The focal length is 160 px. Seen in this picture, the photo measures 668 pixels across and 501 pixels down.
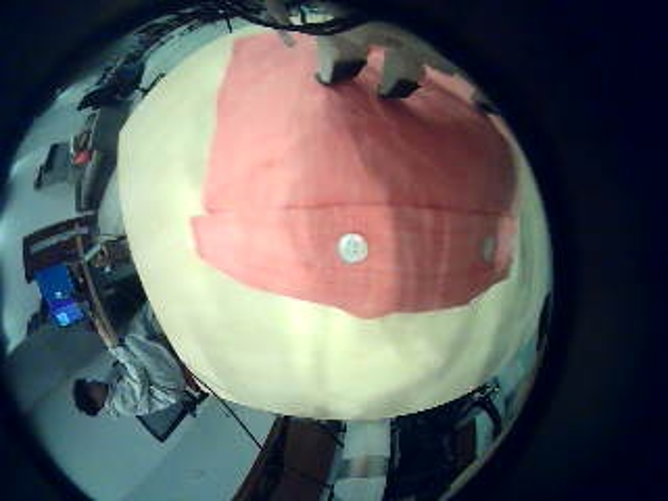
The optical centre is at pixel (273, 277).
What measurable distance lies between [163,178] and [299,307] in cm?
25.7

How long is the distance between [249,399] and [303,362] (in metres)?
0.202

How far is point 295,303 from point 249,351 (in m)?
0.114

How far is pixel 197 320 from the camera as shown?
239 millimetres

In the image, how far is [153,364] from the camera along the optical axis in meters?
0.731

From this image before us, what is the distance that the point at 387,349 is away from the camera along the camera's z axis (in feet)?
0.463

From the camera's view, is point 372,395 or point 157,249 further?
point 157,249

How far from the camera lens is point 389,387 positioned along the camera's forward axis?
154 mm

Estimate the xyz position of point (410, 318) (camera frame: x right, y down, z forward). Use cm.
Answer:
(13.8, 4.1, 12.2)

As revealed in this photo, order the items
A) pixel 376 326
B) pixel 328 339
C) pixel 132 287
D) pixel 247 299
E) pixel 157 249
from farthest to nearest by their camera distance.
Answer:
1. pixel 132 287
2. pixel 157 249
3. pixel 247 299
4. pixel 328 339
5. pixel 376 326

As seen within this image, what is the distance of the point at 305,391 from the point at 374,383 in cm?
10.4

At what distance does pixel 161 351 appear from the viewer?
80.1 cm

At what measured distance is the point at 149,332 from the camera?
76.0cm

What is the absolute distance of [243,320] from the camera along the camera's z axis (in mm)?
199

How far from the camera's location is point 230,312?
202 mm

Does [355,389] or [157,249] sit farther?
[157,249]

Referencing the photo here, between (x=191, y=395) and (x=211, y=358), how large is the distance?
1.336 metres

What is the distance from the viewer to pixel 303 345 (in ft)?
0.584

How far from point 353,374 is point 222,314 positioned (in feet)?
0.640

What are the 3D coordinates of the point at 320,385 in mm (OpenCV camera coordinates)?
(68, 155, 193)

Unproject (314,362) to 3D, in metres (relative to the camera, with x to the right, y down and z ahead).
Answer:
(0.053, 0.108, 0.181)

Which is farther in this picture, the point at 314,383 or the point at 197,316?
the point at 197,316

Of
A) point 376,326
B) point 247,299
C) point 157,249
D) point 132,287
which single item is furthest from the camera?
point 132,287
